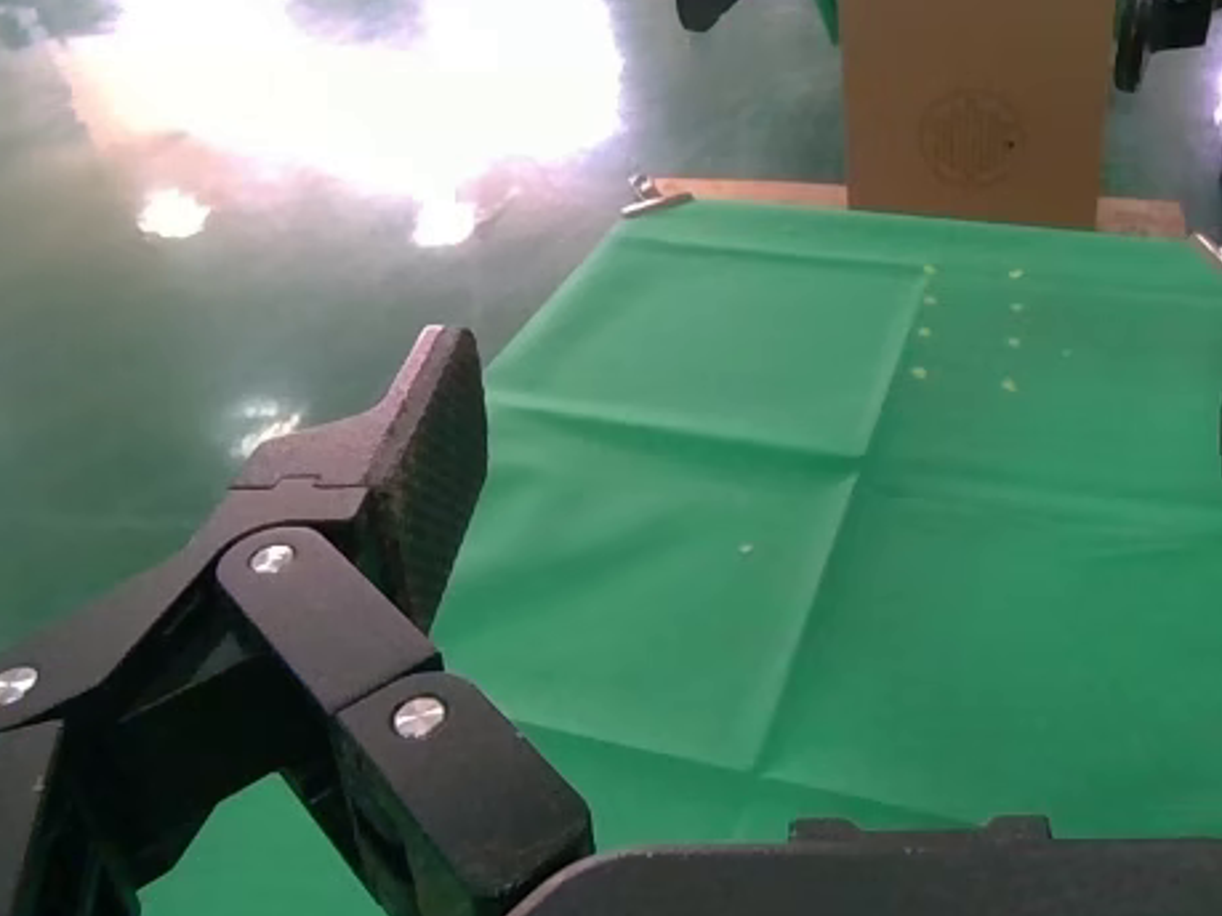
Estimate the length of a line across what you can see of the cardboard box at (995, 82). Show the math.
Real size ≈ 38.6 cm
Edge pixels: (844, 70), (1112, 92)
Apparent size = √((1112 − 844)² + (92 − 70)²) = 269 px
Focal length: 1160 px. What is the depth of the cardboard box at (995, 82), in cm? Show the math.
Depth = focal length × real size / apparent size = 1160 × 38.6 / 269 = 166.5 cm
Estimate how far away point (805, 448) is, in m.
0.845
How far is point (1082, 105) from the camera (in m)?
1.676
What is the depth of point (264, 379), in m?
2.005
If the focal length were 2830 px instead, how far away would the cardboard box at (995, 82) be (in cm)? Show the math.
Depth = focal length × real size / apparent size = 2830 × 38.6 / 269 = 406.1 cm
